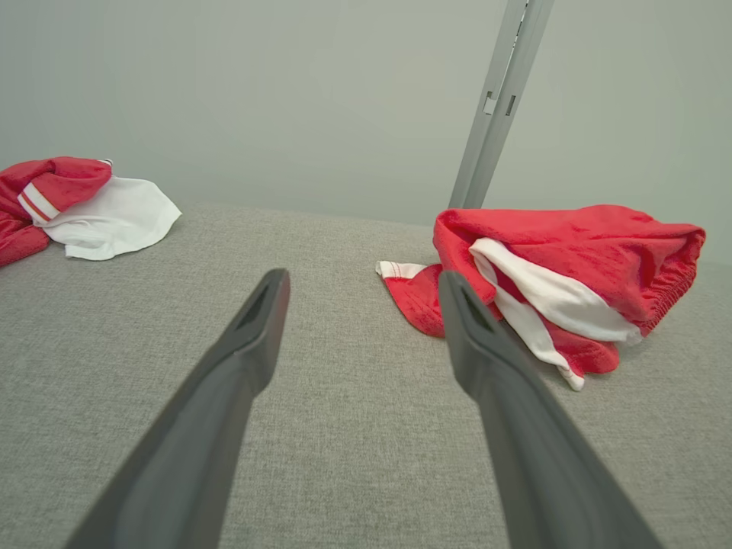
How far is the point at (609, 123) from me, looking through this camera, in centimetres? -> 68.8 centimetres
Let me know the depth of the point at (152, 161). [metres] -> 0.667 metres
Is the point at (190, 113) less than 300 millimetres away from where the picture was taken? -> no
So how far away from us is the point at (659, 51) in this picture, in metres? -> 0.621 metres
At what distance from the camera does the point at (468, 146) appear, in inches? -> 27.3 inches
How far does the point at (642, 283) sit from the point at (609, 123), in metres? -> 0.568 metres
